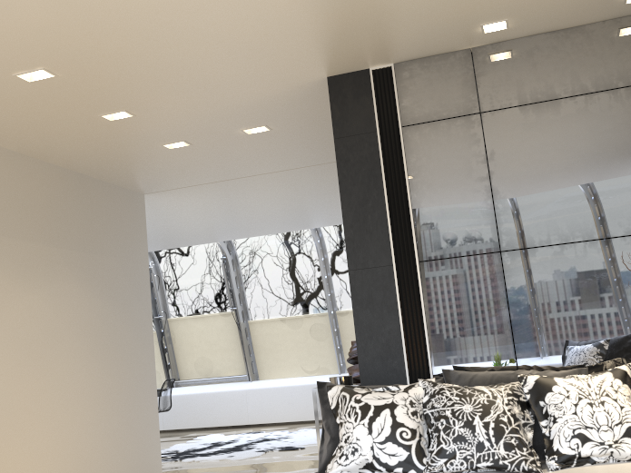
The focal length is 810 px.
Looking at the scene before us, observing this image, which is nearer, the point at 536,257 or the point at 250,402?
the point at 536,257

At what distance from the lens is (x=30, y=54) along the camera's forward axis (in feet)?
14.6

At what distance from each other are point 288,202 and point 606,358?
547 centimetres

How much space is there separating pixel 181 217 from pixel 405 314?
540 cm

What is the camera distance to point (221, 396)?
43.9 ft

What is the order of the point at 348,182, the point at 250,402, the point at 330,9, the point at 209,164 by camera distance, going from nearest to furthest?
1. the point at 330,9
2. the point at 348,182
3. the point at 209,164
4. the point at 250,402

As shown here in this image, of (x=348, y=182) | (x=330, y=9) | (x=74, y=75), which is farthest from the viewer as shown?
(x=348, y=182)

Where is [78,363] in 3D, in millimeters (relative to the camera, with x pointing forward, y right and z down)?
(6822, -2027, 1088)

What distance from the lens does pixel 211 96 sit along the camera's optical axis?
217 inches

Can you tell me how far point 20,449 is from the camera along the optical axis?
19.5 feet

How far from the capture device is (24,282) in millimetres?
6227

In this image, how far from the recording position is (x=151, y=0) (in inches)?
156

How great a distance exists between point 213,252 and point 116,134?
24.5 ft

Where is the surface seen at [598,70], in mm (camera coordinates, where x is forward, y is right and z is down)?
(4905, 1695, -998)

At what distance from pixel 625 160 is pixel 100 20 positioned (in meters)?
3.09

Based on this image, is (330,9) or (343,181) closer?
(330,9)

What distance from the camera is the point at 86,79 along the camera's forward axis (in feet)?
16.2

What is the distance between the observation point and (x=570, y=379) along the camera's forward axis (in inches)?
164

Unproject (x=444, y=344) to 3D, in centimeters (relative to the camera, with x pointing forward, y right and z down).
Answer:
(498, 78, 66)

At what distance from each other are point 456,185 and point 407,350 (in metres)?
1.07

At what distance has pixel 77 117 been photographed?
5.65m

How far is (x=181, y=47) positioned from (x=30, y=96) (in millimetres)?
1212

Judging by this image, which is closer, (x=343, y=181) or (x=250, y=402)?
(x=343, y=181)
